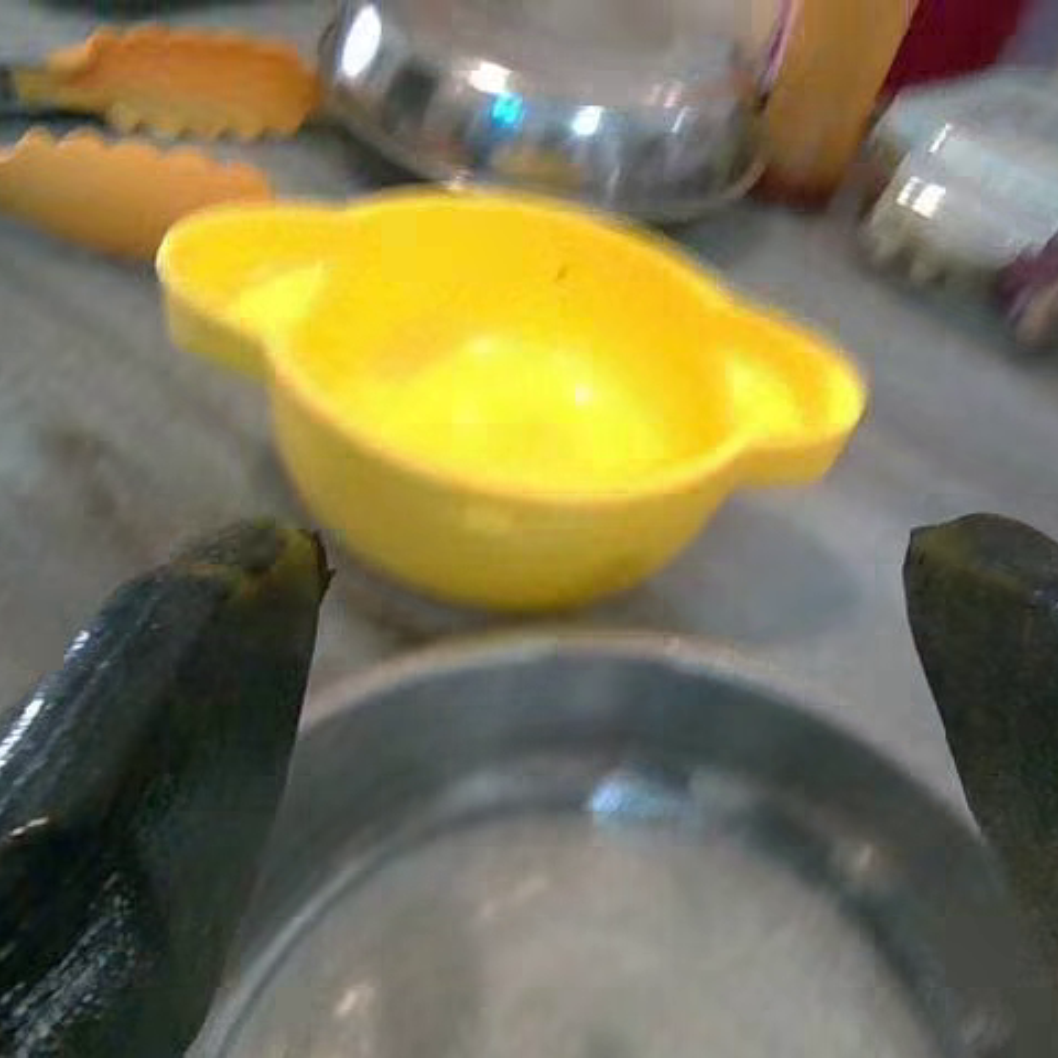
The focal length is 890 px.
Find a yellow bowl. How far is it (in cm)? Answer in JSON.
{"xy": [514, 430], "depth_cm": 21.5}
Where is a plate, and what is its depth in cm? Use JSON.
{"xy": [596, 880], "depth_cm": 15.6}
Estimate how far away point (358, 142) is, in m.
0.332
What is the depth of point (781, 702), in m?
0.156
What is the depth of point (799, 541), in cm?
23.5
